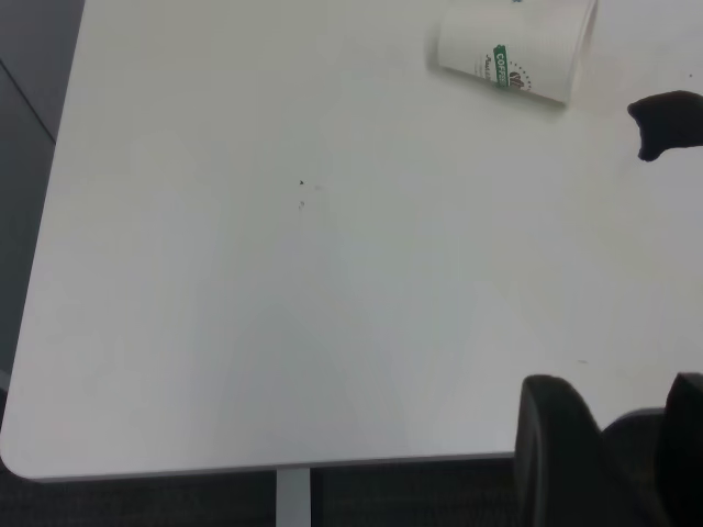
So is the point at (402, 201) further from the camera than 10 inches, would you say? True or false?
true
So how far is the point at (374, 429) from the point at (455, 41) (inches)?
about 13.5 inches
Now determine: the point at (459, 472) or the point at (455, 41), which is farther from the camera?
the point at (459, 472)
